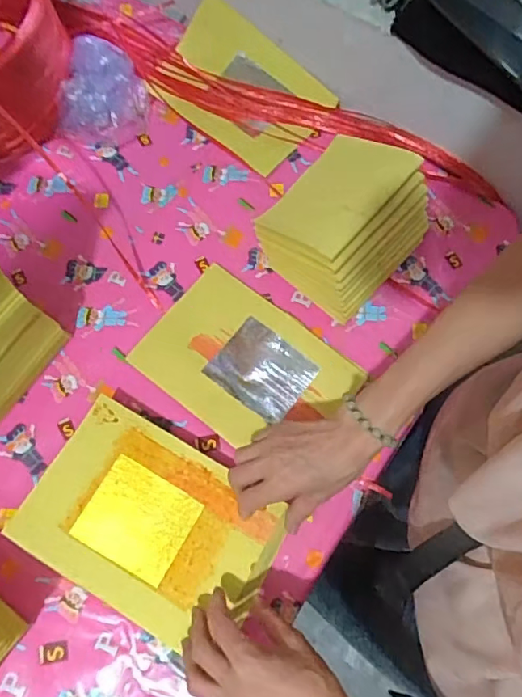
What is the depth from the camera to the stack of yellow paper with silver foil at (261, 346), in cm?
59.5
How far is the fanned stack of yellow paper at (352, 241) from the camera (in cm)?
60.1
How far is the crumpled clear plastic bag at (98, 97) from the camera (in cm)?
68.6
